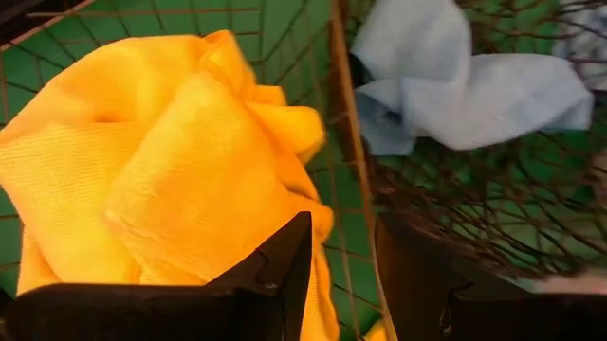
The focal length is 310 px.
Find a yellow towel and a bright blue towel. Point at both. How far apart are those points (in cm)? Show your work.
Yellow towel: at (156, 150), depth ≈ 14.3 cm
Bright blue towel: at (441, 94), depth ≈ 24.2 cm
Difference across the image ≈ 18.4 cm
Depth difference = 24.2 − 14.3 = 9.9 cm
Straight-line distance = √(difference across the image² + depth difference²) = √(18.4² + 9.9²) = 20.9 cm
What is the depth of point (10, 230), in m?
0.24
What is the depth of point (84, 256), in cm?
15.7
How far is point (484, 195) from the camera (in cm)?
32.3
